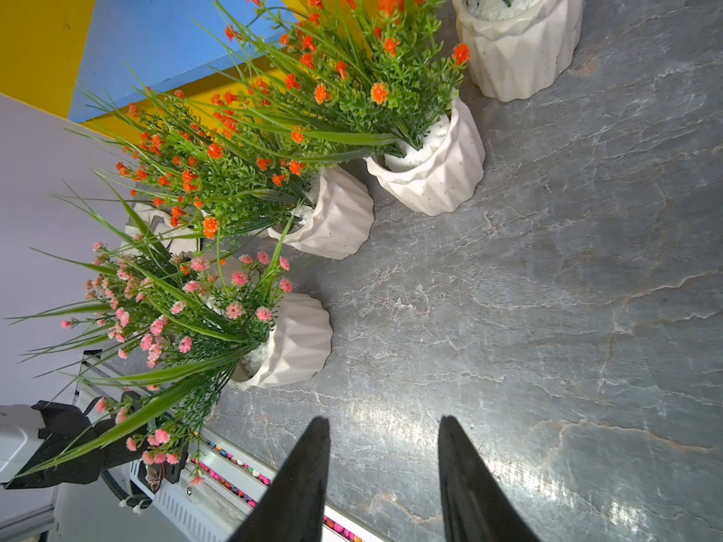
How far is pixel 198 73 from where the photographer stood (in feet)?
0.94

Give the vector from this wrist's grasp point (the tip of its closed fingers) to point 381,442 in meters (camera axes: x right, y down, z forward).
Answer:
(0.013, 0.104, 0.196)

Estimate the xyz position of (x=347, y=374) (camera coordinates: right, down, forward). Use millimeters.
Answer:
(-13, 101, 322)

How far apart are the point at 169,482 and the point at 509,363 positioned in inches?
19.00

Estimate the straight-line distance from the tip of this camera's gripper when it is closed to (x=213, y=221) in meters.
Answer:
0.15

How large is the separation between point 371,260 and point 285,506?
0.27 metres

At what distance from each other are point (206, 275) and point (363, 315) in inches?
6.09

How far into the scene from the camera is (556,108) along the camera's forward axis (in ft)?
0.80

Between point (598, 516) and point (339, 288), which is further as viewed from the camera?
point (339, 288)

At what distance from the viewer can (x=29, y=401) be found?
0.61 m

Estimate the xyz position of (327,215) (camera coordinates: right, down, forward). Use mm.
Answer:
(-29, -47, 275)

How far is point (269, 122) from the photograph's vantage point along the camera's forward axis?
0.606ft

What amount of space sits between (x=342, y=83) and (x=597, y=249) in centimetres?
21.2

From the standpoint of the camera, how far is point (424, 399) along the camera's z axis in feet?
0.90

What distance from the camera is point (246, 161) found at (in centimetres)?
21.4

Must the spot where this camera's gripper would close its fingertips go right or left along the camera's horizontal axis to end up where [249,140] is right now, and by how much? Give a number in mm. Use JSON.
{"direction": "left", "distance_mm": 80}

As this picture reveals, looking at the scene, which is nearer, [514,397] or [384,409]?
[514,397]

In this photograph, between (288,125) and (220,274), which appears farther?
(220,274)

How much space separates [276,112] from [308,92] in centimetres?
2.4

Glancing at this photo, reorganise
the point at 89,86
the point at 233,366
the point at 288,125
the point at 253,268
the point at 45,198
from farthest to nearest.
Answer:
the point at 45,198, the point at 89,86, the point at 233,366, the point at 253,268, the point at 288,125

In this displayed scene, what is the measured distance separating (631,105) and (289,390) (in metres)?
0.41

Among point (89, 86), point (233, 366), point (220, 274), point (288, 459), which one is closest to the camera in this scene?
point (288, 459)

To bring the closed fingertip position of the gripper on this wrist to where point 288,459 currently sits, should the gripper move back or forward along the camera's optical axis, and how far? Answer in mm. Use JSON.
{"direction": "back", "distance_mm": 17}

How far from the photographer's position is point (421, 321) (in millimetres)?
285

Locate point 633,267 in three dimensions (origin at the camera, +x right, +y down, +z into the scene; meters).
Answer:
(0.195, -0.002, 0.205)

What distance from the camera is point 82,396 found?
0.64 metres

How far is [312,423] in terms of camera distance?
0.307 feet
